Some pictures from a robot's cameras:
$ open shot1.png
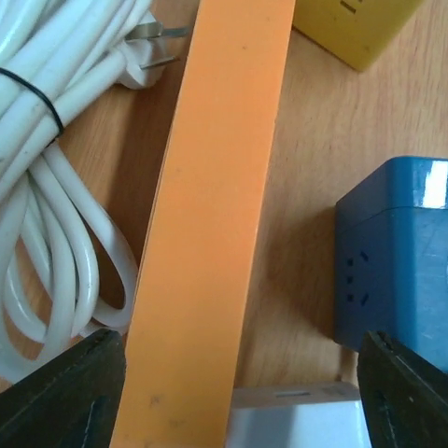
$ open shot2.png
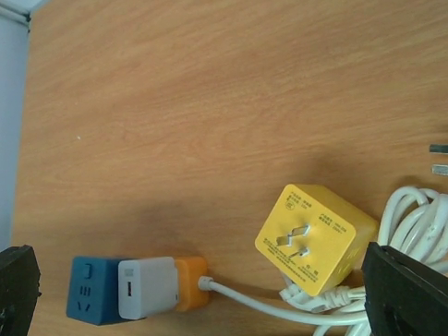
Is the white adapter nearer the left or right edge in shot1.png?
right
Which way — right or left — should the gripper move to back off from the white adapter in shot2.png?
right
